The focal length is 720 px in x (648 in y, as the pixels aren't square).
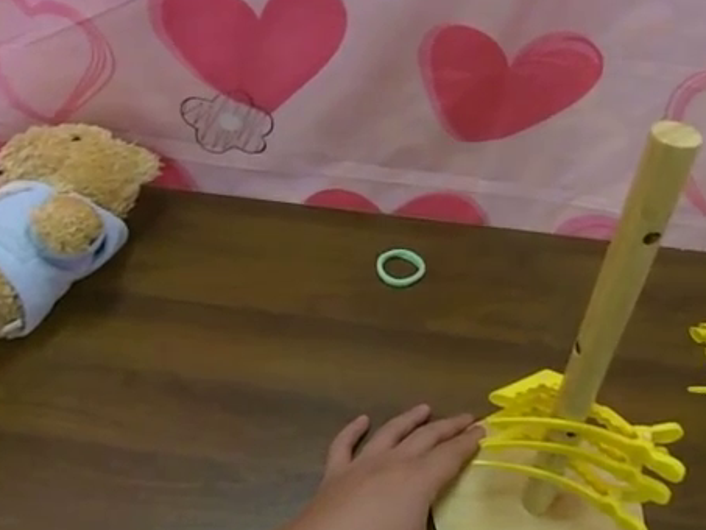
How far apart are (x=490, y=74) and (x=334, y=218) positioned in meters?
0.22

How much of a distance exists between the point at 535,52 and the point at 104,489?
18.50 inches

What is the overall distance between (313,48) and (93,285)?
0.29m

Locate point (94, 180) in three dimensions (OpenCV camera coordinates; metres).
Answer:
(-0.214, -0.079, 0.612)

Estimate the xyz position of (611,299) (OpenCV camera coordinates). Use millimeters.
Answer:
(122, 18, 340)

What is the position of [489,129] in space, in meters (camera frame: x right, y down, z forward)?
(0.124, -0.136, 0.637)

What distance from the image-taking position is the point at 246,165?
0.71 m

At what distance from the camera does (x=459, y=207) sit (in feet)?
2.36

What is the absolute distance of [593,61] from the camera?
0.57 meters

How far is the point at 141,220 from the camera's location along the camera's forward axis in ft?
2.27

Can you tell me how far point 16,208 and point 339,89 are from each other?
27.5 centimetres

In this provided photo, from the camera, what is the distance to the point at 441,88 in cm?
60.0

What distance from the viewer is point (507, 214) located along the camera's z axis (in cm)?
72.1

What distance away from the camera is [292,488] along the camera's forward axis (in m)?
0.52

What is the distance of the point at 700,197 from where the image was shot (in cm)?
65.5

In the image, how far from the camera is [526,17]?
0.54 meters
